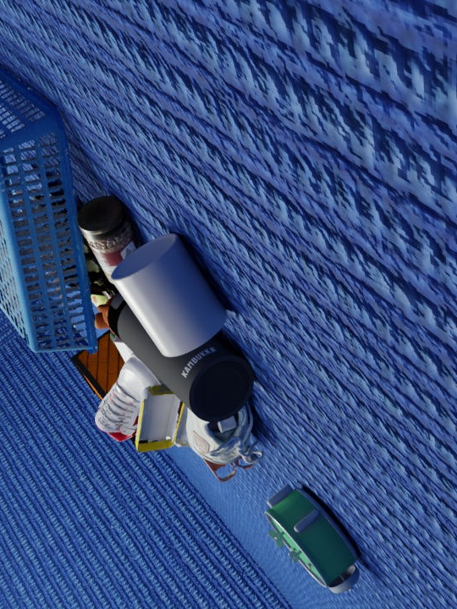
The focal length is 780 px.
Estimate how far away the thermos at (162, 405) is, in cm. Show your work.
Edges: (114, 334), (139, 452)
Real size across the line of sight ~ 20.1 cm
Apparent size = sqrt((139 - 114)**2 + (452 - 334)**2) = 121 px
Distance from the camera = focal length * real size / apparent size = 780 * 20.1 / 121 = 129.6 cm
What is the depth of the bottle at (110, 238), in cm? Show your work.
Edges: (102, 196), (110, 281)
Real size across the line of sight ~ 10.3 cm
Apparent size = sqrt((110 - 102)**2 + (281 - 196)**2) = 85 px
Distance from the camera = focal length * real size / apparent size = 780 * 10.3 / 85 = 94.5 cm
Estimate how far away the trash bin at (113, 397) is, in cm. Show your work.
Edges: (72, 357), (137, 428)
Real size across the line of sight ~ 18.2 cm
Apparent size = sqrt((137 - 72)**2 + (428 - 357)**2) = 96 px
Distance from the camera = focal length * real size / apparent size = 780 * 18.2 / 96 = 147.9 cm
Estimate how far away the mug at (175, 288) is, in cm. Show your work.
Edges: (138, 247), (203, 345)
Real size across the line of sight ~ 11.9 cm
Apparent size = sqrt((203 - 138)**2 + (345 - 247)**2) = 118 px
Distance from the camera = focal length * real size / apparent size = 780 * 11.9 / 118 = 78.7 cm
